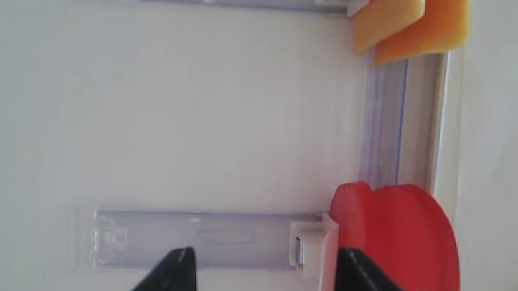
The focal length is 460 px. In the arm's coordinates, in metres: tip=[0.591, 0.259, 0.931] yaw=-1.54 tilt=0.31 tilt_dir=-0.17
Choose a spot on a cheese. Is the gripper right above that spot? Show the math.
Cheese: at (413, 4)
Where the gripper would land: (246, 190)
Error right in the image ≈ 0.064 m
Error up in the image ≈ 0.084 m
Image right, in the arm's axes = (cos(yaw), sin(yaw)) = (cos(-1.54), sin(-1.54)) = (0.031, -1.000)
Image up, in the arm's axes = (-sin(yaw), cos(yaw)) = (1.000, 0.031)
Move = error right × image right + error up × image up = 0.064 × (0.031, -1.000) + 0.084 × (1.000, 0.031) = (0.086, -0.061) m
Goal = tip + move = (0.591, 0.259) + (0.086, -0.061) = (0.677, 0.198) m
Length of the move = √(0.086² + (-0.061)²) = 0.105 m
Lined up (within 0.02 m)? 0.105 ≥ 0.02, so no
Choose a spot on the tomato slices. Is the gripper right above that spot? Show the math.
Tomato slices: at (403, 248)
Where the gripper would land: (246, 190)
Error right in the image ≈ 0.070 m
Error up in the image ≈ -0.019 m
Image right, in the arm's axes = (cos(yaw), sin(yaw)) = (cos(-1.54), sin(-1.54)) = (0.031, -1.000)
Image up, in the arm's axes = (-sin(yaw), cos(yaw)) = (1.000, 0.031)
Move = error right × image right + error up × image up = 0.070 × (0.031, -1.000) + (-0.019) × (1.000, 0.031) = (-0.017, -0.071) m
Goal = tip + move = (0.591, 0.259) + (-0.017, -0.071) = (0.574, 0.188) m
Length of the move = √((-0.017)² + (-0.071)²) = 0.073 m
Lined up (within 0.02 m)? 0.073 ≥ 0.02, so no
